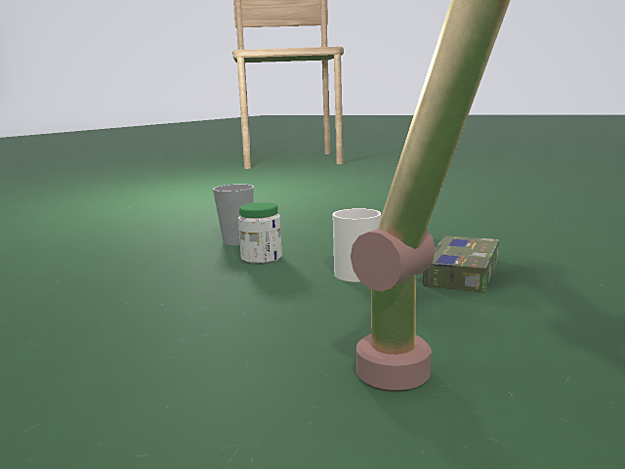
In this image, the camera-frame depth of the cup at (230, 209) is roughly 111.8 centimeters.
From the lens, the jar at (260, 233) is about 99.0 centimeters away.
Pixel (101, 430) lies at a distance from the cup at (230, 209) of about 63.7 centimeters.
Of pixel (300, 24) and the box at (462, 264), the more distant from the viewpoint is pixel (300, 24).
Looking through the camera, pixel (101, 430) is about 52.6 centimeters away.
